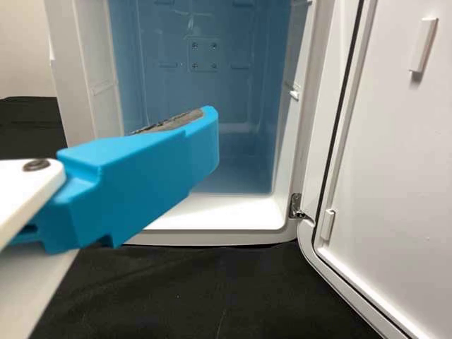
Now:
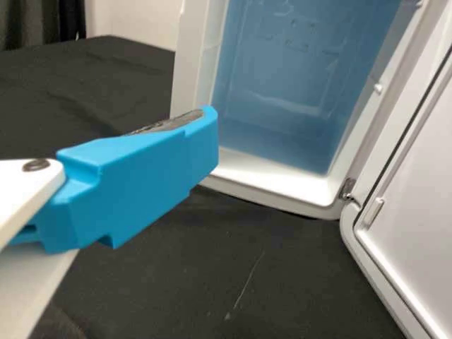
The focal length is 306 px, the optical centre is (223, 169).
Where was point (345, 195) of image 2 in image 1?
[294, 212]
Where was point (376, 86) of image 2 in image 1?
[292, 93]
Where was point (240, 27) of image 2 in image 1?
[140, 60]
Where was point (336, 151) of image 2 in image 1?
[273, 166]
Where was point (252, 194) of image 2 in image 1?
[198, 238]
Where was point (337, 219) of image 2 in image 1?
[295, 239]
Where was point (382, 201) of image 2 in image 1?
[333, 212]
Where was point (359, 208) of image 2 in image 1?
[313, 224]
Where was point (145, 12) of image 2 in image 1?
[43, 64]
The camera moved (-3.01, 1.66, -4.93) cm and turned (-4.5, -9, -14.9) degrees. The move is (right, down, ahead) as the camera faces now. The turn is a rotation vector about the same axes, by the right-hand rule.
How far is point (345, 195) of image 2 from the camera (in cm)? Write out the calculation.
Same point in image 1: (294, 212)
Lens distortion: small
Corrected for the turn = (294, 212) rotated by (4.5, 9, 14.9) degrees = (334, 213)
Shift in y = 213 - 195 = 18 px
Pixels from centre = 213 - 169 = 44 px
Depth = (focal length * move down - pixels from centre * move ahead) / shift = (306 * 1.66 - 44 * (-4.93)) / 18 = (507.96 - (-216.92)) / 18 = 724.88 / 18 = 40.3 cm
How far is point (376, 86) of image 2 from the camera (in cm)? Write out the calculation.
Same point in image 1: (292, 93)
Lens distortion: small
Corrected for the turn = (292, 93) rotated by (4.5, 9, 14.9) degrees = (369, 91)
Shift in x = 369 - 376 = -7 px, too small to triangulate
Depth by eye ≈ 35.8 cm
